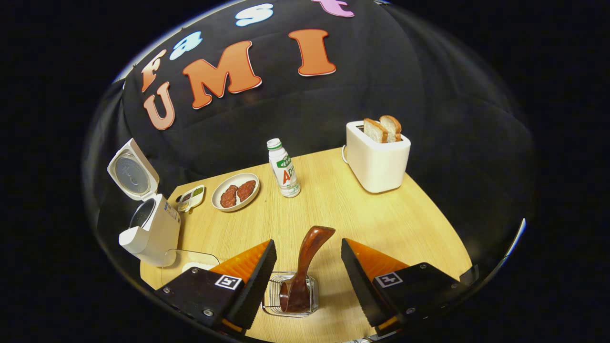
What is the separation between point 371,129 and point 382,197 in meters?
0.207

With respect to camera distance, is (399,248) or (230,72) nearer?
(399,248)

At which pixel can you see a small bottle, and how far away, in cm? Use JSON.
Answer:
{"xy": [284, 169], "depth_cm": 38.9}

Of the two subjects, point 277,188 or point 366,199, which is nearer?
point 366,199

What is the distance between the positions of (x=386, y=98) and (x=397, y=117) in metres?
0.124

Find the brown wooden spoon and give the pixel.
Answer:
[305,261]

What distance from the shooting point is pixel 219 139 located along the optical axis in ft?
2.071

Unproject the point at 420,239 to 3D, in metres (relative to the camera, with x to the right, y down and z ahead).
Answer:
(0.247, 0.160, 0.232)

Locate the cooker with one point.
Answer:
(153, 234)

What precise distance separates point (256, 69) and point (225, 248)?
0.711 m

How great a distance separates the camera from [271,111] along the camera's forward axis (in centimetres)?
57.3

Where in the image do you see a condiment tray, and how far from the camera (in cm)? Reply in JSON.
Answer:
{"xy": [191, 197], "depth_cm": 53.9}

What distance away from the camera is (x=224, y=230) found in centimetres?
37.4

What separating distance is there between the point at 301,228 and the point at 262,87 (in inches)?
23.16

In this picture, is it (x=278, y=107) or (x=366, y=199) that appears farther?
(x=278, y=107)

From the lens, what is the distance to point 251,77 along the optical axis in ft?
1.518

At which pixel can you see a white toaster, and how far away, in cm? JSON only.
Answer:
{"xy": [376, 156], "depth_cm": 30.4}

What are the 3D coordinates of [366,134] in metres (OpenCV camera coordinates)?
(0.167, -0.128, 0.389)

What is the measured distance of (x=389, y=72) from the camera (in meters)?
0.450

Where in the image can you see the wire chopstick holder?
(314, 295)

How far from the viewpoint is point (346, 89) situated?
0.522 m

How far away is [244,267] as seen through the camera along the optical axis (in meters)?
0.087

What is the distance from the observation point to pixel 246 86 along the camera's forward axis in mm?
489
